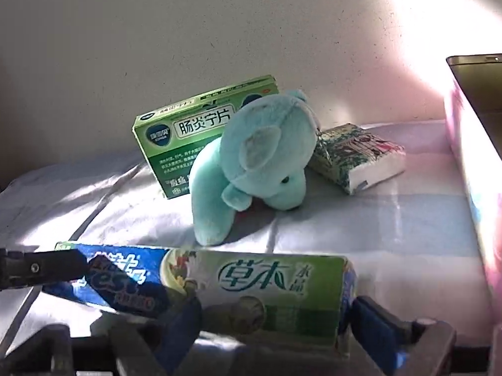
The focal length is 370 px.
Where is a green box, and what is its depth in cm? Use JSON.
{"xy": [171, 134], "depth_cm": 28.8}
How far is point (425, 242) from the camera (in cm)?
20.4
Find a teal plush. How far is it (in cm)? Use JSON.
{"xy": [260, 156], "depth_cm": 20.6}
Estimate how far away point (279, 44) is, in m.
0.328
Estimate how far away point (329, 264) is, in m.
0.128
